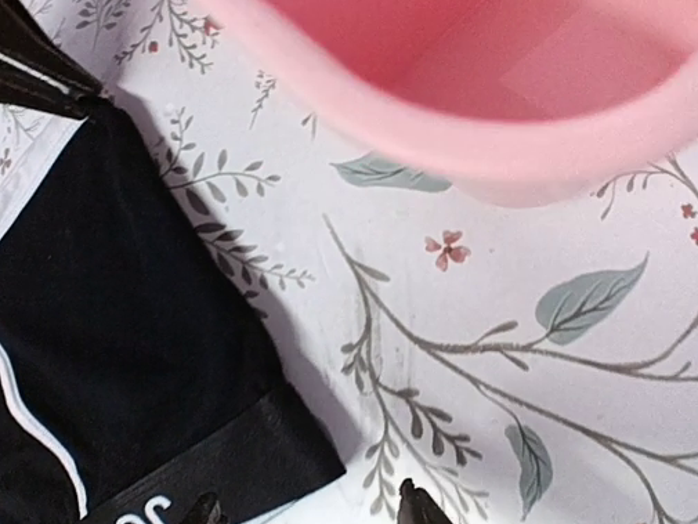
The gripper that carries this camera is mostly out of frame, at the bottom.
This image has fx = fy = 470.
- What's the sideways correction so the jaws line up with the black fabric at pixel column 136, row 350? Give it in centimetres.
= left 6.1
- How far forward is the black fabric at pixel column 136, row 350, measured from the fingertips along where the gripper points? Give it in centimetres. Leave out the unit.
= 6.9
